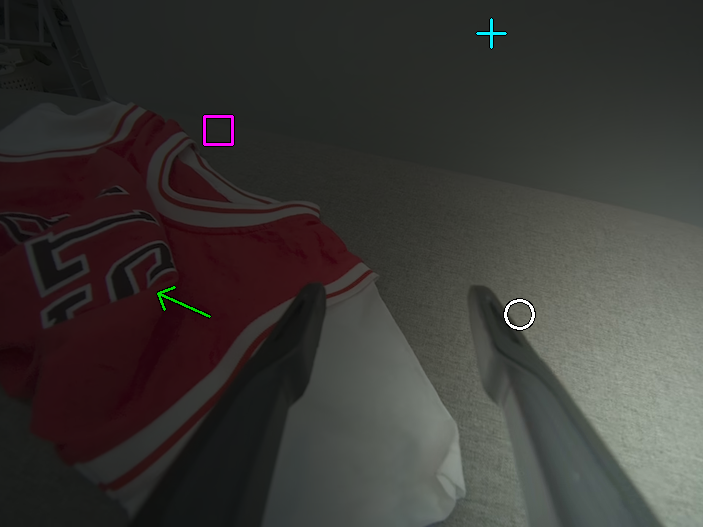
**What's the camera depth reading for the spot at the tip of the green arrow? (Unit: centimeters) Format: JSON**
{"answer_cm": 17.1}

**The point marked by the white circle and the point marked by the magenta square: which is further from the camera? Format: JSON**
{"answer": "point marked by the magenta square"}

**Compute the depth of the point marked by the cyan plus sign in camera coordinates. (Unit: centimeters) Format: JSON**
{"answer_cm": 42.9}

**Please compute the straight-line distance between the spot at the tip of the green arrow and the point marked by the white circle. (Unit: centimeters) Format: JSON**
{"answer_cm": 19.7}

